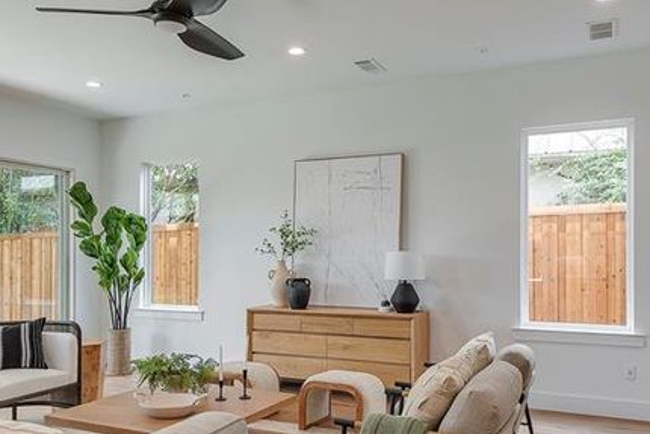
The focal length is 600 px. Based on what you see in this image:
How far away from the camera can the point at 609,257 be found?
482 cm

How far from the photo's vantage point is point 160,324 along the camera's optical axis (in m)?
6.62

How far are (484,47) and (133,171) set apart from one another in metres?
4.12

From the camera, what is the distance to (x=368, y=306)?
5.52 metres

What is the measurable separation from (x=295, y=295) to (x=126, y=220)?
209cm

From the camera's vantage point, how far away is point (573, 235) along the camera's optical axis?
194 inches

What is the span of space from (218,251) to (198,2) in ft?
12.0

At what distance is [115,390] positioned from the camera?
5.53 meters

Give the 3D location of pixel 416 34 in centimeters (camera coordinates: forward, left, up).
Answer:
(439, -64, 128)

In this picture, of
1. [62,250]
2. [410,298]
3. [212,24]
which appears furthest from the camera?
[62,250]

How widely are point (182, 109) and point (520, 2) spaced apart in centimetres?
392

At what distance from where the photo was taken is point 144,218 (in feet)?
22.0

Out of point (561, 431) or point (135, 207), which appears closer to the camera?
point (561, 431)

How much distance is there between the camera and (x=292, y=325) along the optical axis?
17.4 ft

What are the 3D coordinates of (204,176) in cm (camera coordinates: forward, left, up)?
(649, 129, 42)

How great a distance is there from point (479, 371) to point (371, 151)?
10.5 ft

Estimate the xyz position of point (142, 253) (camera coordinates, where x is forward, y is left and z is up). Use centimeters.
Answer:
(687, 209, -43)

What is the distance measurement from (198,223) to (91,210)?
3.60 ft

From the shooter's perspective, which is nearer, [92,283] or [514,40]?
[514,40]

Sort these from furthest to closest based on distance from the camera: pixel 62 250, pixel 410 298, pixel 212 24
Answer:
pixel 62 250 → pixel 410 298 → pixel 212 24

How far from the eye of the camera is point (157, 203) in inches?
270

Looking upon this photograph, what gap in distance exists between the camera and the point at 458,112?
17.5 feet
